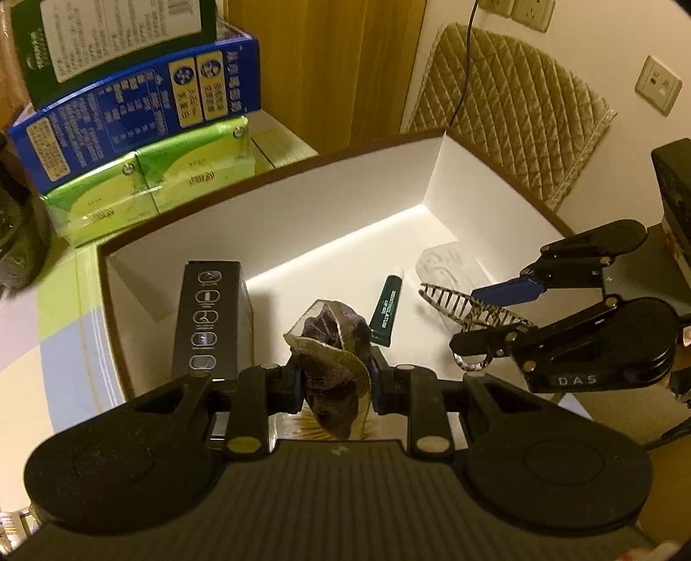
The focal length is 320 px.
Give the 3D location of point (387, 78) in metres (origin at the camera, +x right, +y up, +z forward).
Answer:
(0.119, 0.486, 0.682)

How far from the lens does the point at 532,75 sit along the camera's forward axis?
1.467 feet

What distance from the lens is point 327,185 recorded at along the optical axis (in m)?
0.27

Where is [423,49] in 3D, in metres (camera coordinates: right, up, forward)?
(0.213, 0.569, 0.643)

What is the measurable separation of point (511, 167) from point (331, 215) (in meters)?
0.49

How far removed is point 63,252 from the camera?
0.30 m

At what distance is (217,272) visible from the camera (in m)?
0.22

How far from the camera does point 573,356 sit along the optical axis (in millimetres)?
125

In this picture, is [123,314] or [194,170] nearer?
[123,314]

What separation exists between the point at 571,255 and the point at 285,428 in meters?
0.24

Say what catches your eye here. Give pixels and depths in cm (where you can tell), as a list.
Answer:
- box stand green tissue packs [146, 190]: 30.6 cm
- blue carton [133, 116]: 24.2 cm
- clip [467, 309]
- white open box [302, 202]: 26.7 cm
- black carton [212, 319]: 19.5 cm
- quilted cushion [513, 108]: 51.3 cm

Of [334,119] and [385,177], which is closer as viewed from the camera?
[385,177]

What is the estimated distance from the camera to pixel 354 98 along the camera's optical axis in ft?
2.19

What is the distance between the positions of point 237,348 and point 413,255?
0.22 m

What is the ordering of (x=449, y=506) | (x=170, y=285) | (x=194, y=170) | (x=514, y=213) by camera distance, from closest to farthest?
(x=449, y=506) < (x=170, y=285) < (x=514, y=213) < (x=194, y=170)

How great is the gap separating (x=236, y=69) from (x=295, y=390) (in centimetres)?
30.9

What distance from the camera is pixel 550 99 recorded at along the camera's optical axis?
442 mm

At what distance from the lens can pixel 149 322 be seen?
0.791 feet
